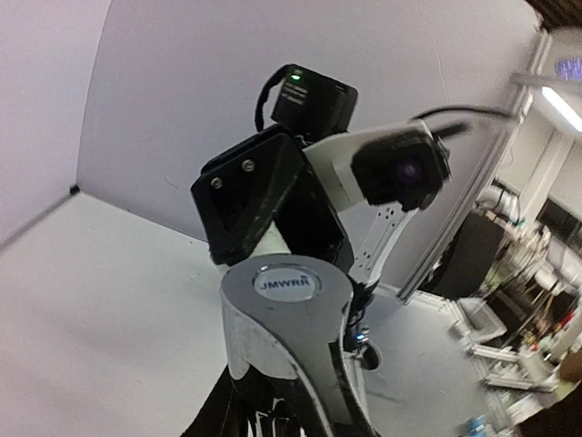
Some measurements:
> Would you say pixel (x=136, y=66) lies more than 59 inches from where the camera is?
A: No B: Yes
A
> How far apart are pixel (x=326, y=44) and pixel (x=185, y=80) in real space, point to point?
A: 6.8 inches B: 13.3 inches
B
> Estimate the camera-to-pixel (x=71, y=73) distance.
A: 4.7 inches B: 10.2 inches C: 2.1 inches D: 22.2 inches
D
